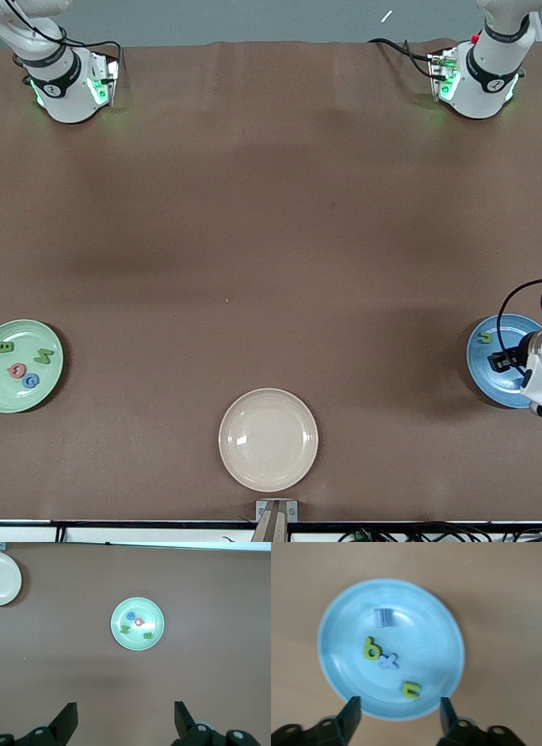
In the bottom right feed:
How much distance lies between the spot at (470,716) and the pale blue letter at (383,617), point to point (inches)?
8
Estimate the true distance between the blue plate at (336,682) and the spot at (423,741). I need it in inches.
7
Find the real distance, not the image one, between the spot at (358,580) and the spot at (286,618). I need it in inches.
5
Which is nearest the camera out of the blue plate at (336,682) and the spot at (345,709)?
spot at (345,709)
How much distance separates the camera from the spot at (423,741) (inches)?
12
Give the 3D distance separating the spot at (353,576) and the spot at (477,573). I need it in inches.
6
Camera-wise, the spot at (286,618) or the spot at (477,573), which is closer?
spot at (477,573)
